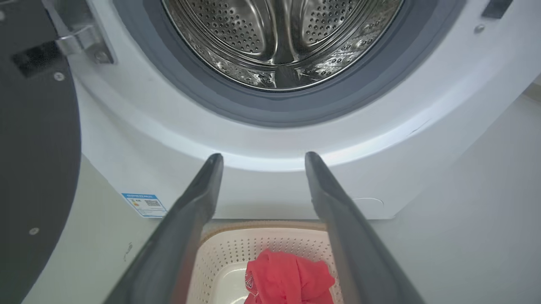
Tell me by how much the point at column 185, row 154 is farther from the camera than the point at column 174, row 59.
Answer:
8 centimetres
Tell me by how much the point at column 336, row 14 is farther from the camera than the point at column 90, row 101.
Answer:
29 centimetres
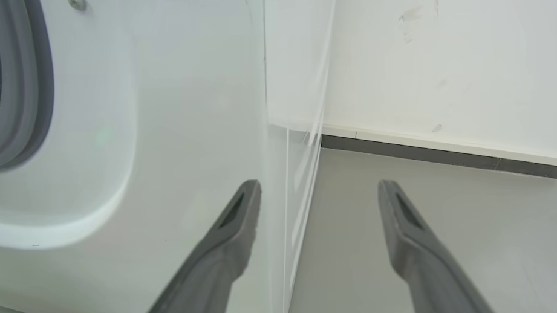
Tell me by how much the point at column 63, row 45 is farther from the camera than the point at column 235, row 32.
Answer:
5 centimetres
